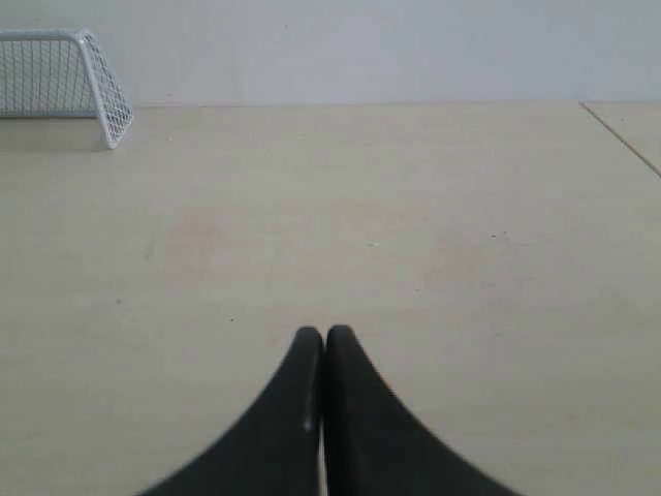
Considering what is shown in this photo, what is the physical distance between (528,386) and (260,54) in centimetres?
49.3

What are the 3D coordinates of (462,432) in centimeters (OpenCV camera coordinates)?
(7.3, 11.3, 28.3)

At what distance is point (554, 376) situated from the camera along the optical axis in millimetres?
313

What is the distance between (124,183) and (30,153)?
13.5 cm

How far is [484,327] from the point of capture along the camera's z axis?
347mm

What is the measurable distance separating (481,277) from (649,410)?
133 mm

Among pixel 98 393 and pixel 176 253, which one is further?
pixel 176 253

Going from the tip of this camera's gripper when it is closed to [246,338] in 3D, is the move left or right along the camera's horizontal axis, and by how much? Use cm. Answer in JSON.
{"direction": "left", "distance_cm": 5.4}

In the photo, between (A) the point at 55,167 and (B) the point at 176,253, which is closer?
(B) the point at 176,253

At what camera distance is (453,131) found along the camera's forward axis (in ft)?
1.966

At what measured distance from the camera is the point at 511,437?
0.282m

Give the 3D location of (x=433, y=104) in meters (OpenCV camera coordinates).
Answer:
(0.136, -0.160, 0.667)

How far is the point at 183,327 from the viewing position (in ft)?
1.136

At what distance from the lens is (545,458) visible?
10.70 inches

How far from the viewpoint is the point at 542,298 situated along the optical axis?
37.0cm

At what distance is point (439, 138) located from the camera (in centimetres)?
58.5

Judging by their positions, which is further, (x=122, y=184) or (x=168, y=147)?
(x=168, y=147)

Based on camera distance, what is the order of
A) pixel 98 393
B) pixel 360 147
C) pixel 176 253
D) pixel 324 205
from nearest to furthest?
pixel 98 393 → pixel 176 253 → pixel 324 205 → pixel 360 147

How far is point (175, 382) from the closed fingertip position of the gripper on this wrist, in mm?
218

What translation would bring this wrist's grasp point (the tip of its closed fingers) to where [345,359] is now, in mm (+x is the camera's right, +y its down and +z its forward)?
(4, -6, -22)

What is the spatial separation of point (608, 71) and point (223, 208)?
1.708ft

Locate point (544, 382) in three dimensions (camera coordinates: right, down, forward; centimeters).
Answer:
(13.0, 9.4, 30.9)

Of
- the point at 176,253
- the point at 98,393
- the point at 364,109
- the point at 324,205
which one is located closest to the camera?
the point at 98,393

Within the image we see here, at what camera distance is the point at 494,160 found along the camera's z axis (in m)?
0.540

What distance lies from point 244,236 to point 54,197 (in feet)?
0.636

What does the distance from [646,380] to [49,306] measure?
1.297 ft

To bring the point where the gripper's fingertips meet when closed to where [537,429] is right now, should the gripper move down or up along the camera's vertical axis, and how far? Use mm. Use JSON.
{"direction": "down", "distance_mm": 80}
